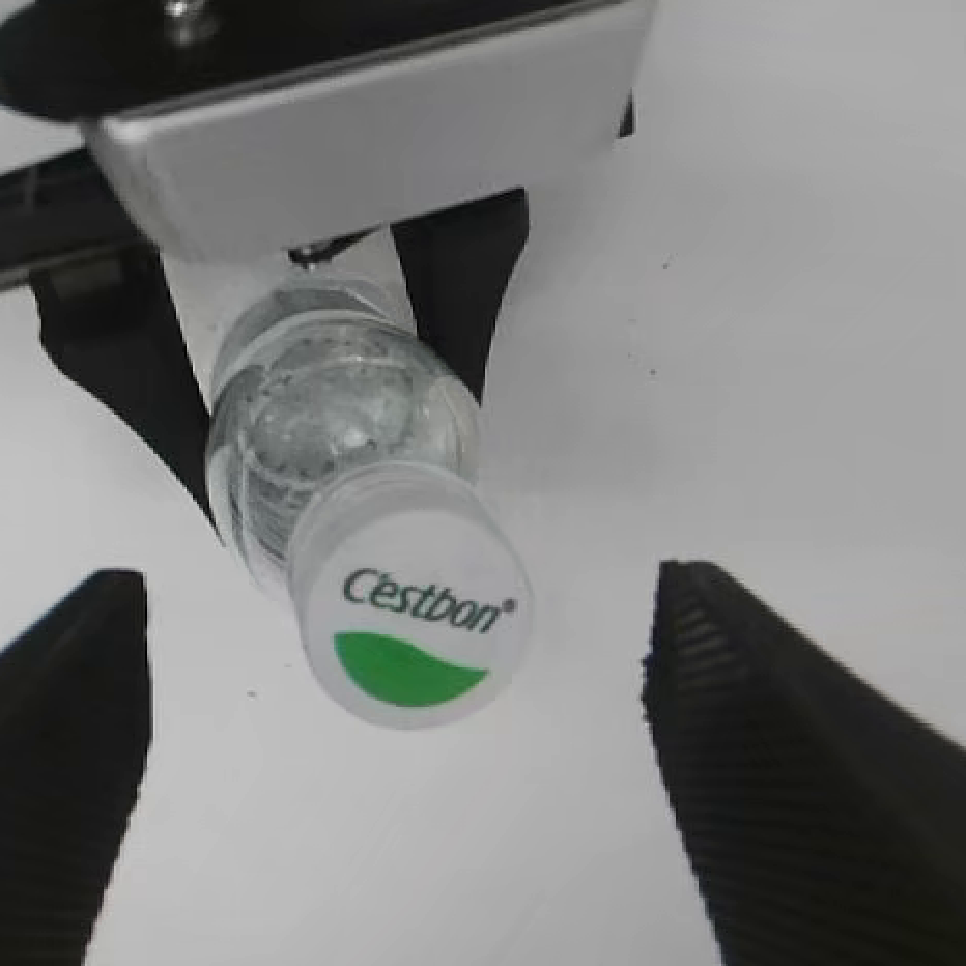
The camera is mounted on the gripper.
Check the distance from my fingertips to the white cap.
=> 0.5 in
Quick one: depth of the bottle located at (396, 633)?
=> 5.2 in
